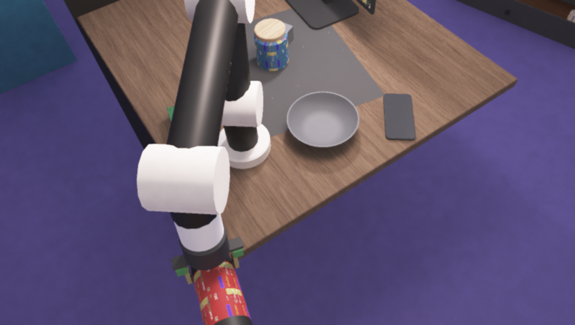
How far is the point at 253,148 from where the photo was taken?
3.312 feet

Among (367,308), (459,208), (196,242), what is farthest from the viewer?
(459,208)

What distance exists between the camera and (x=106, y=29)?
1.34 meters

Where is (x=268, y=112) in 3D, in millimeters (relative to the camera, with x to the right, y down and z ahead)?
(-49, -129, 1117)

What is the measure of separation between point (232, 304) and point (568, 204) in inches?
67.69

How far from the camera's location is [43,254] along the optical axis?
6.056 ft

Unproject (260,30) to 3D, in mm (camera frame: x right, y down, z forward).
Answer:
(-69, -338, 1123)

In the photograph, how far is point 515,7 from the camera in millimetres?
2442

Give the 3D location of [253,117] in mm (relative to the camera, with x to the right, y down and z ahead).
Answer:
(-69, -91, 886)

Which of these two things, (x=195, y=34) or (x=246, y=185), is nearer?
(x=195, y=34)

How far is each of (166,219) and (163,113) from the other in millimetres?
891

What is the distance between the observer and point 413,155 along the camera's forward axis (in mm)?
2042

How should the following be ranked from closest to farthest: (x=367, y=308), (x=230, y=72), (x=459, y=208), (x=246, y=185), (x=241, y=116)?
1. (x=230, y=72)
2. (x=241, y=116)
3. (x=246, y=185)
4. (x=367, y=308)
5. (x=459, y=208)

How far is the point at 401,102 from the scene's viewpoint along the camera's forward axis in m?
1.10

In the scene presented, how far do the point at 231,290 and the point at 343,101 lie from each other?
0.55 meters

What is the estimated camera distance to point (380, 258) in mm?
1765

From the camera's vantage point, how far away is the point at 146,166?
1.911 ft

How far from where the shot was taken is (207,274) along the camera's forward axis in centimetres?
76.0

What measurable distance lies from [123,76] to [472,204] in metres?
1.48

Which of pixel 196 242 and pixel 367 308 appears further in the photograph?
pixel 367 308

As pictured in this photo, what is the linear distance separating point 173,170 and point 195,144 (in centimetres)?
5.2

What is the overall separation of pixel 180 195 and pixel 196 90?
162 millimetres

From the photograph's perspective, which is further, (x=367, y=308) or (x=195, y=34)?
(x=367, y=308)
